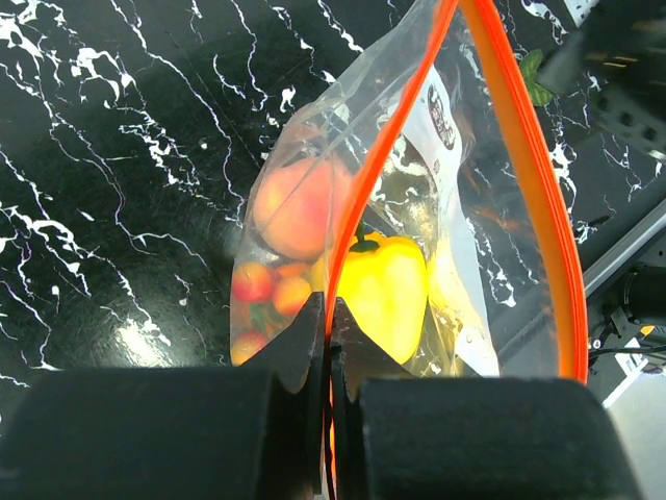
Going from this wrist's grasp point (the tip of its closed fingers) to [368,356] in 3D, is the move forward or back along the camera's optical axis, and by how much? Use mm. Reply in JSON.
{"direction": "back", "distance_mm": 61}

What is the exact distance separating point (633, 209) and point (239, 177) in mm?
439

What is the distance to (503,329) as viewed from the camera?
0.42 metres

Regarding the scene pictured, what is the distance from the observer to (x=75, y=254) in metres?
0.30

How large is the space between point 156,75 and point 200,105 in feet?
0.13

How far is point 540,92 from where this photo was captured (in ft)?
1.32

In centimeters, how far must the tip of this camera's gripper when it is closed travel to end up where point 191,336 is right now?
21.6

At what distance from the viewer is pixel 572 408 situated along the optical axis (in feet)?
0.11

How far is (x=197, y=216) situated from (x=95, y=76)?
127mm

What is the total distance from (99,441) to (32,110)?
35.1cm

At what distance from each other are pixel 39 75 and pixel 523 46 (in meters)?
0.43

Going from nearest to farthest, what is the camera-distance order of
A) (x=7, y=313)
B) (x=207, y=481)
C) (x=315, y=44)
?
(x=207, y=481)
(x=7, y=313)
(x=315, y=44)

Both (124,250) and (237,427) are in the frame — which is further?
(124,250)

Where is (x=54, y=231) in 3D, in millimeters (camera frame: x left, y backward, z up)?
(207, -297, 16)

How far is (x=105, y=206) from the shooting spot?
1.006 feet

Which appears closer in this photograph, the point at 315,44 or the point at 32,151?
the point at 32,151

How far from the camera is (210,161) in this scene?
32.8 centimetres

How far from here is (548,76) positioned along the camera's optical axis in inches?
10.96

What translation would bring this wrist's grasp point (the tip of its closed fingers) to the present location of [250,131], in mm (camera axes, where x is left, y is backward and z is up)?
(68, -187, 120)

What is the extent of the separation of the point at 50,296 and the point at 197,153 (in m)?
0.15

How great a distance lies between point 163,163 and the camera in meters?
0.32

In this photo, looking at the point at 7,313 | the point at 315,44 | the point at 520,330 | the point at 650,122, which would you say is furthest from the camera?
the point at 520,330

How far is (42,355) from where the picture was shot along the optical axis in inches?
11.68

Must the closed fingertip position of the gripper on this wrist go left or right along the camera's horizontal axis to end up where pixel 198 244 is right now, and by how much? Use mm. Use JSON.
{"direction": "left", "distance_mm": 108}

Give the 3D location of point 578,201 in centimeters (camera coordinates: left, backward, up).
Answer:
(-26.4, -43.6, 5.6)

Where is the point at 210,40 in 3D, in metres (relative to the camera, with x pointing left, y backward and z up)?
(0.100, -0.325, 0.173)
